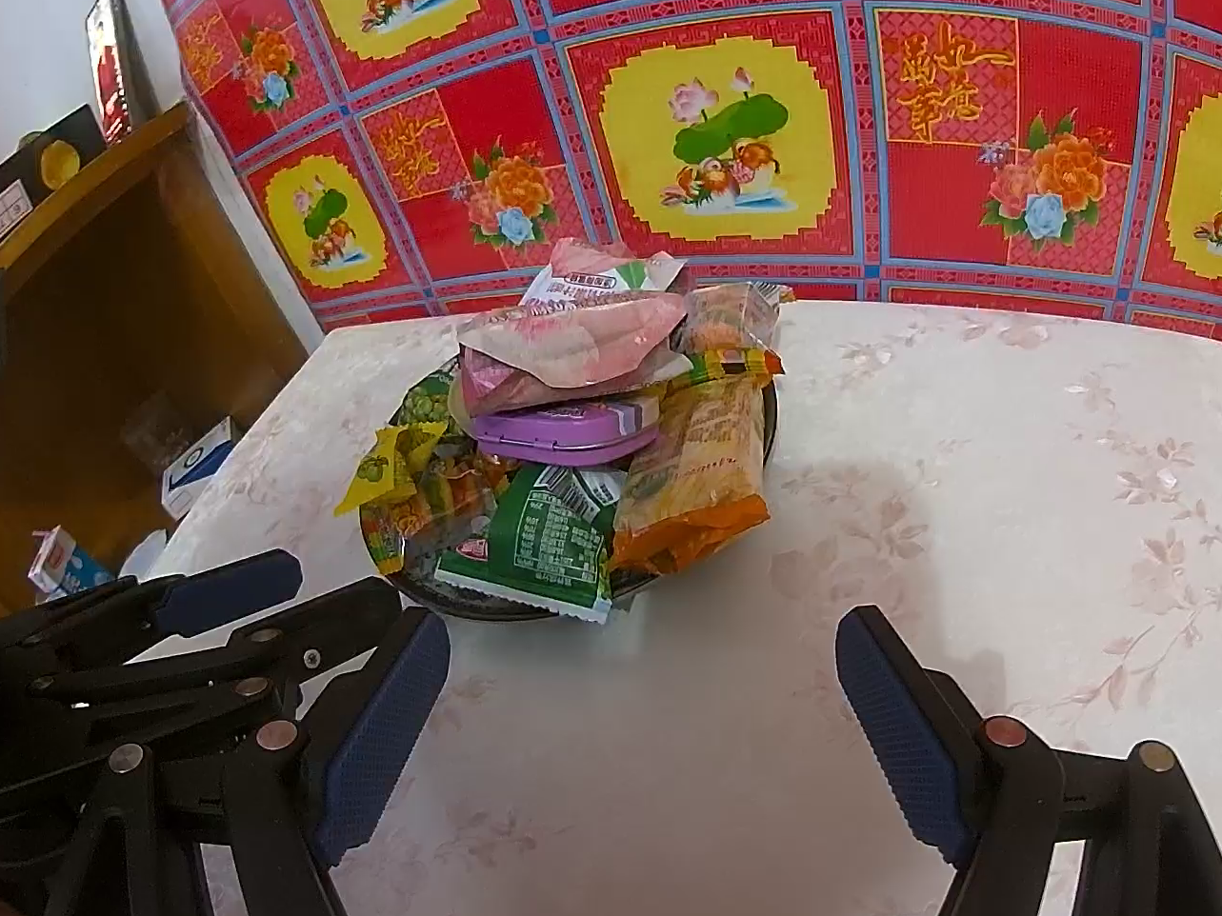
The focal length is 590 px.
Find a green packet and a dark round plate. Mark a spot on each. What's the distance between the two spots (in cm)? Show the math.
Green packet: pixel (540, 553), depth ≈ 16.6 cm
Dark round plate: pixel (413, 583), depth ≈ 19.1 cm
Difference across the image ≈ 5.3 cm
Depth difference = 19.1 - 16.6 = 2.5 cm
Total distance = sqrt(difference across the image^2 + depth difference^2) = sqrt(5.3^2 + 2.5^2) = 5.9 cm
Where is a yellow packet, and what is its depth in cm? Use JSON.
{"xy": [693, 488], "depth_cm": 15.6}
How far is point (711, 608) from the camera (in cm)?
18.1
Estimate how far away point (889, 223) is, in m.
0.258
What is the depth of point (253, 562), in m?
0.164
